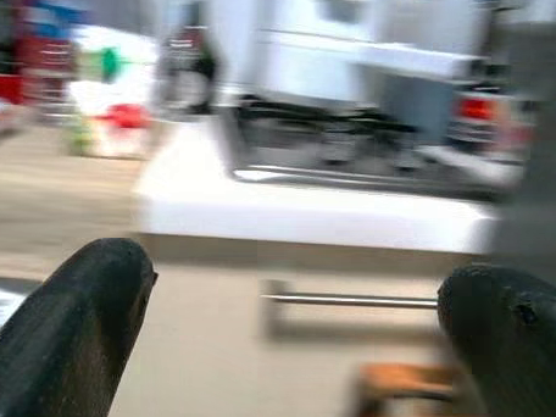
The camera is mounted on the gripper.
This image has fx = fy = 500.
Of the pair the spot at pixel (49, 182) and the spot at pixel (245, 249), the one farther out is the spot at pixel (245, 249).
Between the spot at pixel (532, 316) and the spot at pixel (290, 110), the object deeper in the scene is the spot at pixel (290, 110).
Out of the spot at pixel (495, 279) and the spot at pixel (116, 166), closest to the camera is the spot at pixel (495, 279).
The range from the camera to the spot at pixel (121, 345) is 8.7 centimeters.
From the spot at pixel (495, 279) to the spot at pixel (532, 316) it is 1.1 centimeters.
